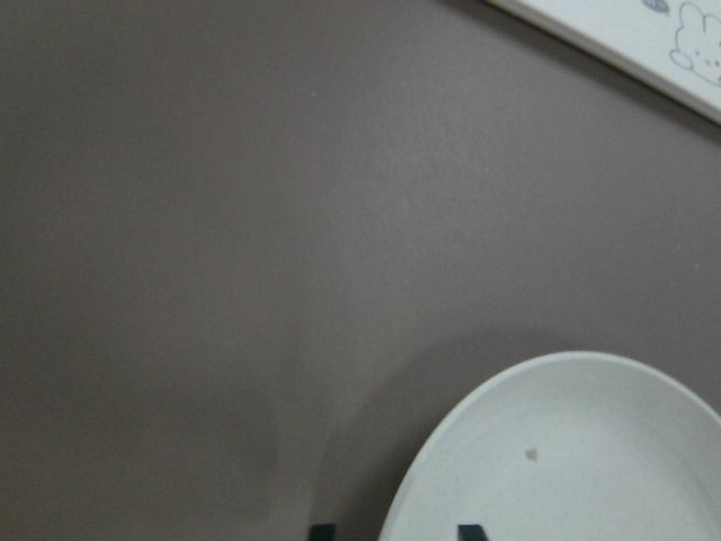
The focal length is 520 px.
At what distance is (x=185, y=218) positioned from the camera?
20.4cm

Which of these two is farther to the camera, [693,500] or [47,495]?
[693,500]

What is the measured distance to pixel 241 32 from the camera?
23.6cm

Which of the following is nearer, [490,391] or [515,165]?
[490,391]

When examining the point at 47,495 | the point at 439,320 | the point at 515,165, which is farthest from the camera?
the point at 515,165

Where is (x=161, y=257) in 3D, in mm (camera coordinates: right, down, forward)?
(-75, -6, 197)

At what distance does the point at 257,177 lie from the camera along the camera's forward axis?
8.63 inches

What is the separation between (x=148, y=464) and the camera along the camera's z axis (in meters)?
0.18

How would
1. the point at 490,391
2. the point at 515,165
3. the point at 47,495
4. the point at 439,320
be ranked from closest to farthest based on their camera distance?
the point at 47,495 < the point at 490,391 < the point at 439,320 < the point at 515,165

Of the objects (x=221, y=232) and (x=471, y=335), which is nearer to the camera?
(x=221, y=232)

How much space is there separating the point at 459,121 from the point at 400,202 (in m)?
0.06

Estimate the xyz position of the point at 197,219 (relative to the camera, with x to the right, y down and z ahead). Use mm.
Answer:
(-64, -21, 206)

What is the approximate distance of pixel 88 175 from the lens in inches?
7.75

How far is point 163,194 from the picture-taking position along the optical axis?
0.670 ft

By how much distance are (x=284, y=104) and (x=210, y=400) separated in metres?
0.13

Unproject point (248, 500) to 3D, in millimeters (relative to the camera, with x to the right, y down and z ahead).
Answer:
(-39, 80, 183)

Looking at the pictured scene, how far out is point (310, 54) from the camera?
0.24 meters

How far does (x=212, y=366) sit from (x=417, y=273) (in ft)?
0.31

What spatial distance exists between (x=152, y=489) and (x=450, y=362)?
123 mm

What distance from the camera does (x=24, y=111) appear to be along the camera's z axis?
0.20 meters

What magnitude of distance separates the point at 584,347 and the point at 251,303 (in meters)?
0.16

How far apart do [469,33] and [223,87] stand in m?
0.14

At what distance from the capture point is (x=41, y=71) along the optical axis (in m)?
0.20
